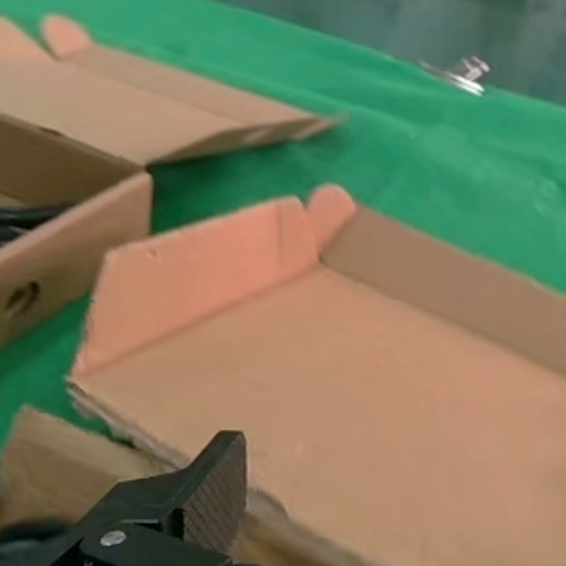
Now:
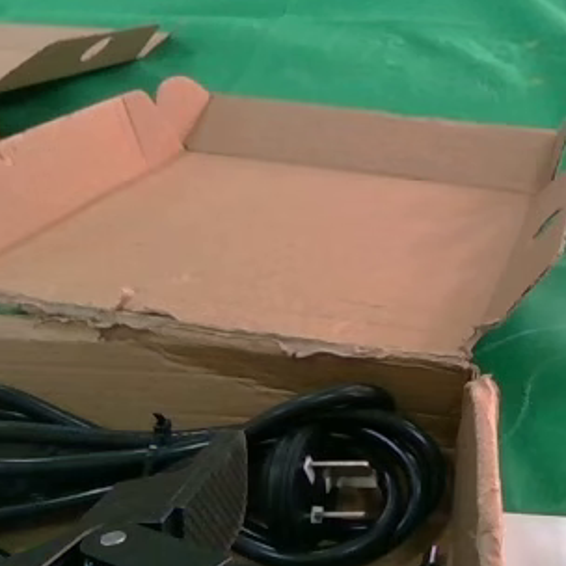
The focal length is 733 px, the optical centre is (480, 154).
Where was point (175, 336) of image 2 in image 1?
[281, 534]
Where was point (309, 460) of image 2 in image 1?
out of view
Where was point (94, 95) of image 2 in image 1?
[243, 172]
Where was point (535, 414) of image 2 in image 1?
out of view
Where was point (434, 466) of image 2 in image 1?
out of view
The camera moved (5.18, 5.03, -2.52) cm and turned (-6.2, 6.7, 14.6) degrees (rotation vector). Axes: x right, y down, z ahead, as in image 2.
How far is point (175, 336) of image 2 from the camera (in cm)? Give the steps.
In image 1: (281, 534)
Lens distortion: small
Corrected for the turn = (281, 534) rotated by (6.2, -6.7, -14.6) degrees = (292, 496)
Parallax in y = 496 - 336 = 160 px
Pixels from centre = 496 - 154 = 342 px
Depth = (focal length · move down - pixels from centre · move ahead) / parallax = (733 · 5.03 - 342 · (-2.52)) / 160 = (3686.99 - (-861.84)) / 160 = 4548.83 / 160 = 28.4 cm
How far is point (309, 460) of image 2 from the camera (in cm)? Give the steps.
In image 1: out of view, so can't triangulate
Depth by eye ≈ 24.3 cm
